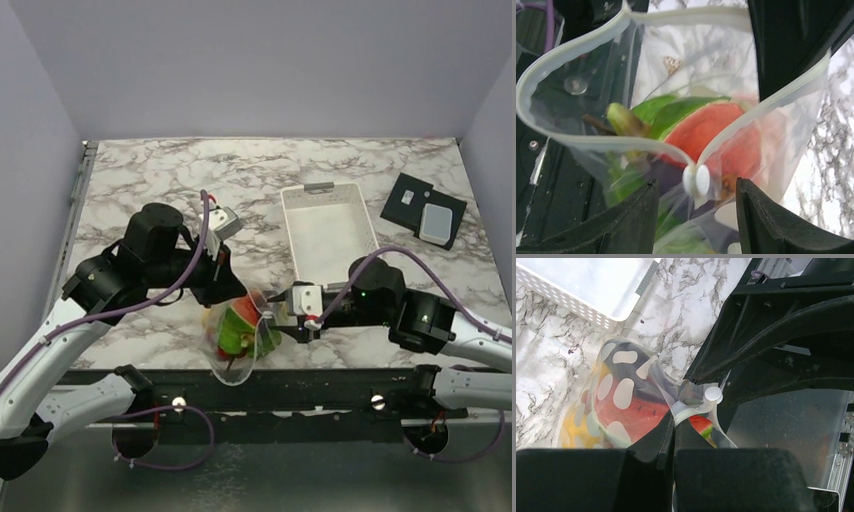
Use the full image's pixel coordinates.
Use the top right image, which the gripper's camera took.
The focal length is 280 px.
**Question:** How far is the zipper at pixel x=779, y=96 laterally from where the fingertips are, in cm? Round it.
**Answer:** 4 centimetres to the right.

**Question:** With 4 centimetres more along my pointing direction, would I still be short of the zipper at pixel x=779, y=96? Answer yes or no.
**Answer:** No.

